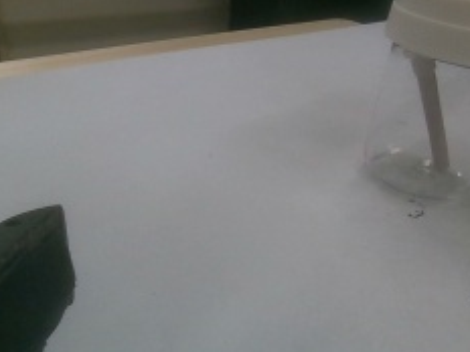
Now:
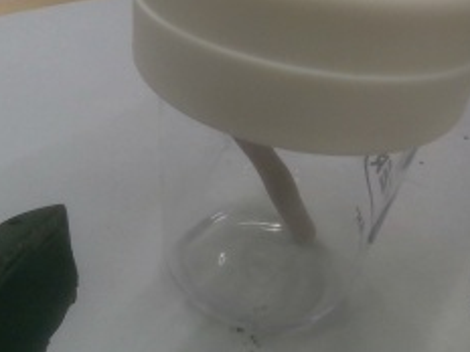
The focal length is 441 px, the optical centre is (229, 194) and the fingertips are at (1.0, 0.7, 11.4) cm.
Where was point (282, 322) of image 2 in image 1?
[436, 200]
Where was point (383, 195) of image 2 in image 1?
out of view
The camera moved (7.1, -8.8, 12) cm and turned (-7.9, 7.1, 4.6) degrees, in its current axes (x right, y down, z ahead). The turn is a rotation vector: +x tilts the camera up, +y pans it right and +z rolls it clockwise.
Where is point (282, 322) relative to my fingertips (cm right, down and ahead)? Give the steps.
In image 1: (436, 200)
Lens distortion: small
Without the rotation = (436, 200) rotated by (7.9, -7.1, -4.6) degrees = (372, 126)
Shift in y = 126 - 322 = -196 px
Pixels from centre = 126 - 194 = -68 px
Depth = (focal length · move down - pixels from centre · move ahead) / shift = (441 · (-8.8) - (-68) · 12) / (-196) = (-3880.8 - (-816)) / (-196) = -3064.8 / (-196) = 15.6 cm
Right of the camera = (x - centre x) · depth / focal length = (282 - 229) · 15.6 / 441 = 1.9 cm
Down from the camera = (y - centre y) · depth / focal length = (322 - 194) · 15.6 / 441 = 4.5 cm
From the fingertips = (right, down, depth) - fingertips = (1.9, 4.5, 15.6) - (1.0, 0.7, 11.4) = (0.9, 3.8, 4.2) cm
Between the fingers? no
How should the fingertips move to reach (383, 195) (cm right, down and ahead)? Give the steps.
In image 1: out of view, so can't triangulate
Depth ≈ 19.9 cm
Right of the camera = (x - centre x) · depth / focal length = (383 - 229) · 19.9 / 441 = 6.9 cm
Down from the camera = (y - centre y) · depth / focal length = (195 - 194) · 19.9 / 441 = 0.0 cm
From the fingertips = (right, down, depth) - fingertips = (6.9, 0.0, 19.9) - (1.0, 0.7, 11.4) = (5.9, -0.7, 8.5) cm
Between the fingers? no
